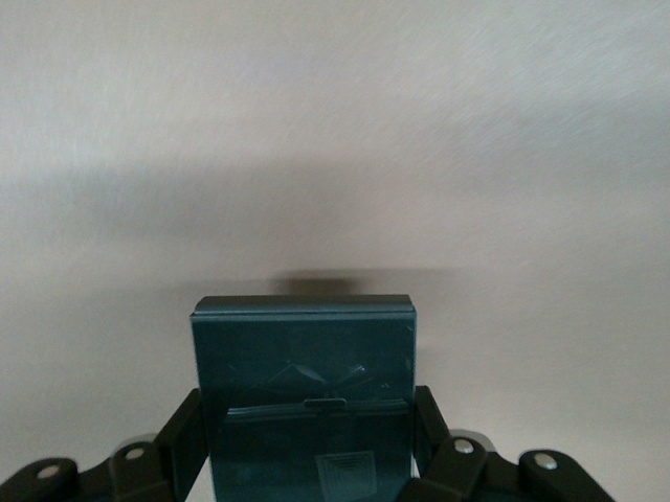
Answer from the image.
Comparing the surface at (622, 348) and the phone near (303, 366), the smaller distance from the camera belongs to the phone near (303, 366).
The surface at (182, 207) is at a depth of 0.164 m.
Measured in 3D, the distance from the phone near (303, 366) to the surface at (225, 416) is 0.033 m.
Seen from the camera, the surface at (47, 150) lies at a depth of 0.160 m.
The distance between the camera and the surface at (225, 416) comes out to 0.137 m.
The camera sees the surface at (277, 354) at a depth of 0.132 m.
